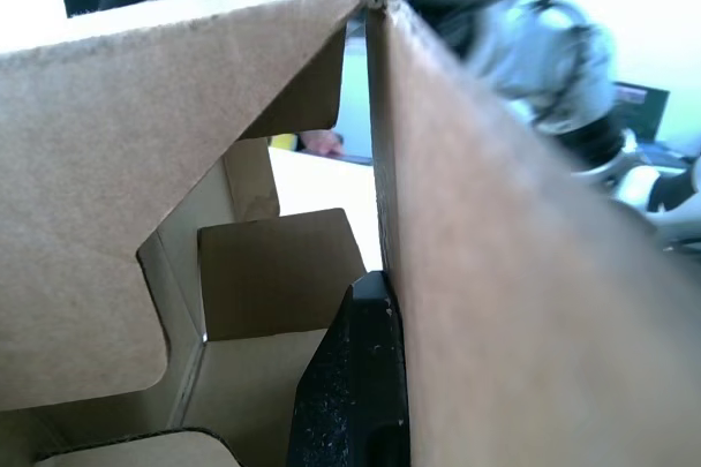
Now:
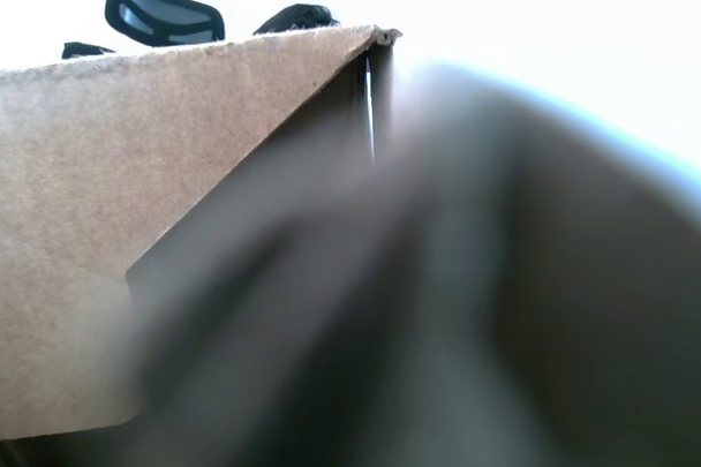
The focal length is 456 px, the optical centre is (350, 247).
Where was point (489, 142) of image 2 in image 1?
out of view
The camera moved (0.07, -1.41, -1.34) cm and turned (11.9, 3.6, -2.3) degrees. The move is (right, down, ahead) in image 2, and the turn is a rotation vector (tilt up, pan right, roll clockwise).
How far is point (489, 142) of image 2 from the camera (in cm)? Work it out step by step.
Match in image 1: out of view, so can't triangulate
Depth by eye ≈ 14.0 cm
